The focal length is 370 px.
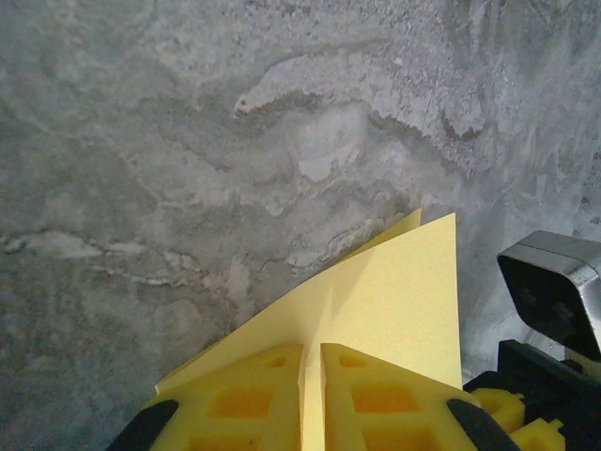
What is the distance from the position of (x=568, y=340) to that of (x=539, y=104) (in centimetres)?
12.6

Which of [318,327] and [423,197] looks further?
[423,197]

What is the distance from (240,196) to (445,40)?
83mm

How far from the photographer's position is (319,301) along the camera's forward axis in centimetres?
9.3

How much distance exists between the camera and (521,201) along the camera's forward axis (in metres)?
0.227

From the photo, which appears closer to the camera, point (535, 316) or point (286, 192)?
point (286, 192)

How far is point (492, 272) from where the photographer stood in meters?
0.220

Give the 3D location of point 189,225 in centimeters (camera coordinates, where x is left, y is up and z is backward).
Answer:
(2.0, 0.0, -6.3)

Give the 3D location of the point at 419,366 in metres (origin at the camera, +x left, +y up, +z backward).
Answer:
(-0.044, -0.054, -0.140)

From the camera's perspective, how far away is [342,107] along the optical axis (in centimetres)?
8.3

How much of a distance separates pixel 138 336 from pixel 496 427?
0.059 meters

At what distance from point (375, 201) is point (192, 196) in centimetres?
5.7

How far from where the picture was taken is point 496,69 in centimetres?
14.3

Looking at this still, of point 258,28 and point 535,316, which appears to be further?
point 535,316

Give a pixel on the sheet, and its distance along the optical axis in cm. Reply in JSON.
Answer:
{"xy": [394, 301], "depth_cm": 11.8}

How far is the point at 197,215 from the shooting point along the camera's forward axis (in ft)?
0.208

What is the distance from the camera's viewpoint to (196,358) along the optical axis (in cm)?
7.1

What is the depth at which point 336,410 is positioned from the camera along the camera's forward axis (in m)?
0.062
